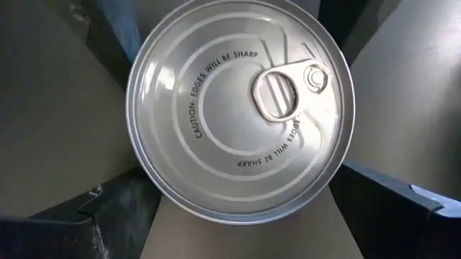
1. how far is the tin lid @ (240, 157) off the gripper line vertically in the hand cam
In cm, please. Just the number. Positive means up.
2.0
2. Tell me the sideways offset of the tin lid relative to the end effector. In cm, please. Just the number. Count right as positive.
-0.7
